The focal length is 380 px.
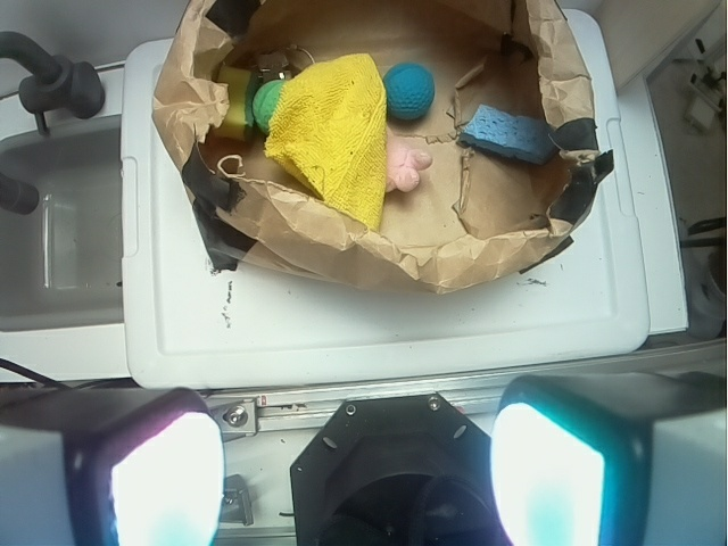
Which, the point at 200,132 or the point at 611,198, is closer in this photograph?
the point at 200,132

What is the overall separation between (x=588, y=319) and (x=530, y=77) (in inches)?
7.45

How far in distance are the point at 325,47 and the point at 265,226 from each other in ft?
0.611

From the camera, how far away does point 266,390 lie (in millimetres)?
288

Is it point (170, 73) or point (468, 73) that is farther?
point (468, 73)

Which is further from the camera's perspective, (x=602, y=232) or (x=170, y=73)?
(x=602, y=232)

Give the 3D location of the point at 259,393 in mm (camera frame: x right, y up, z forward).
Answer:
(-66, -88, 288)

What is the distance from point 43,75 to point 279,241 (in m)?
0.252

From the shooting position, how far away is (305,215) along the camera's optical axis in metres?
0.185

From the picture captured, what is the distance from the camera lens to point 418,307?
0.289 m

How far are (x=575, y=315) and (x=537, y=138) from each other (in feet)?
0.454

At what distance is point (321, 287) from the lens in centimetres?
29.2

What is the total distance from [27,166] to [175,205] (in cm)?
16.1

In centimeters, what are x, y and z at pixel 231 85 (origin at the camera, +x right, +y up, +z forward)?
(-8.2, 13.8, 26.3)

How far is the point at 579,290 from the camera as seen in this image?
0.943 ft

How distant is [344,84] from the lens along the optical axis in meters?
0.246

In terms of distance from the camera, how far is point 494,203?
288 millimetres

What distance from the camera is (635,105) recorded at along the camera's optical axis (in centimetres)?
29.4

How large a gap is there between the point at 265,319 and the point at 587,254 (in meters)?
0.259

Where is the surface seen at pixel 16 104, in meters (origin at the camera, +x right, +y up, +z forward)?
(-0.311, 0.165, 0.318)

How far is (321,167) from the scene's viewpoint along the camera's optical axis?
0.231 meters
